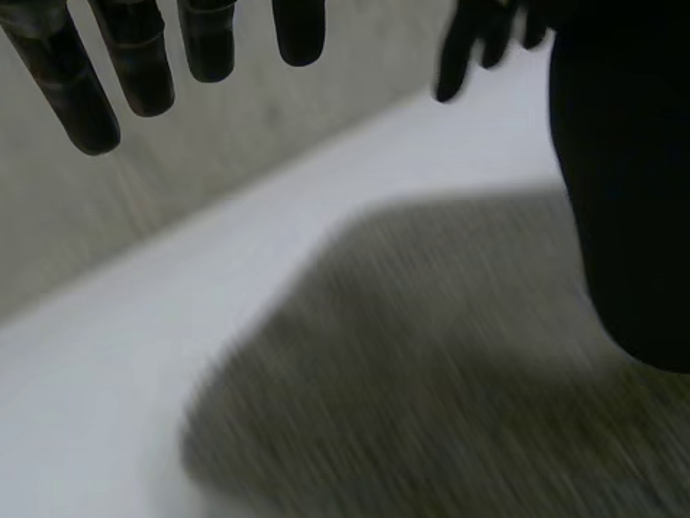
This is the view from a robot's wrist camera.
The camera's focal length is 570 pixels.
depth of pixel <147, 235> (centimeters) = 67
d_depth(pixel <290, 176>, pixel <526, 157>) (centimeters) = 25
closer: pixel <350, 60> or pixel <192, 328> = pixel <192, 328>
